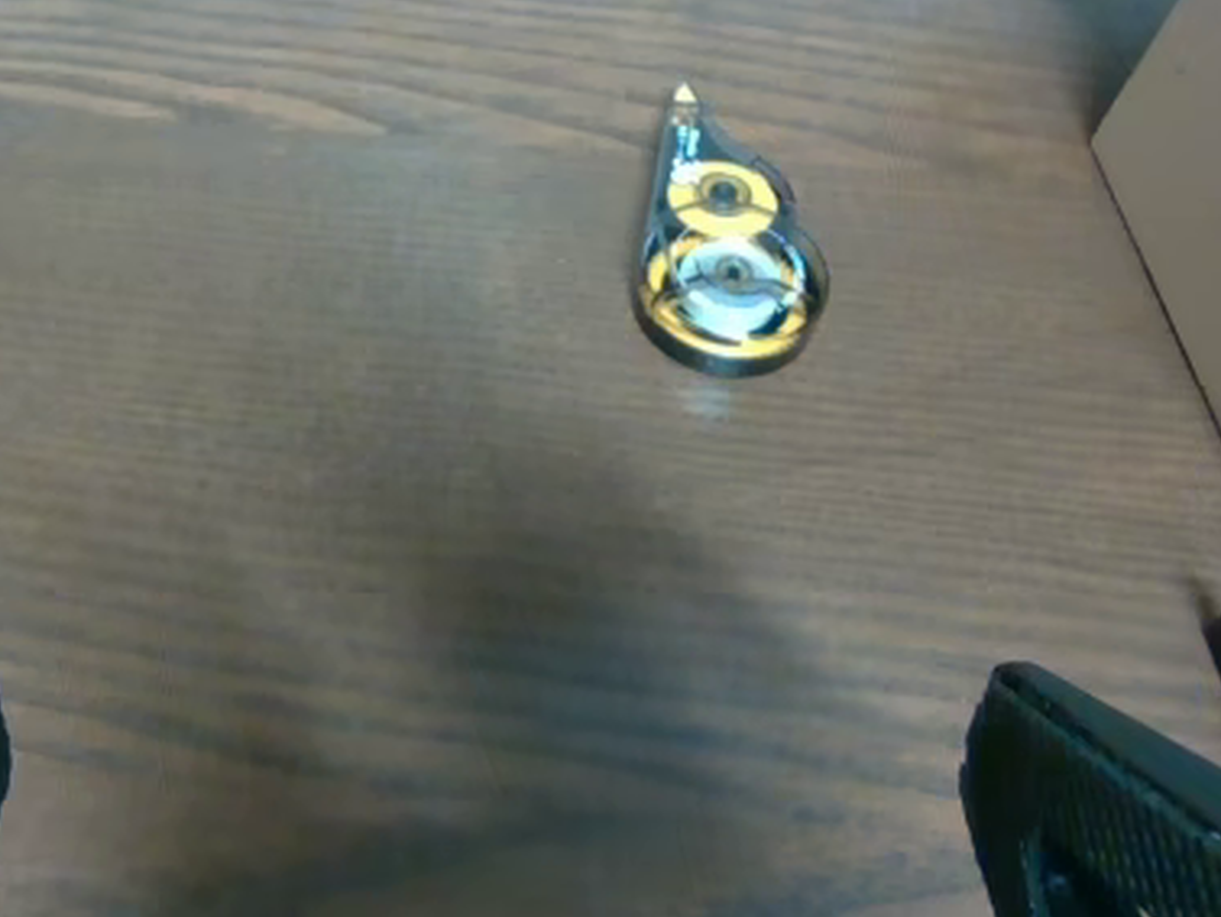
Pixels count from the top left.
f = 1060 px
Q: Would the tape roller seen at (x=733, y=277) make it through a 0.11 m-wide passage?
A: yes
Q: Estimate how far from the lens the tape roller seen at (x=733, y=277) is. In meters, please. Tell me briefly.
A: About 0.258 m from the camera.
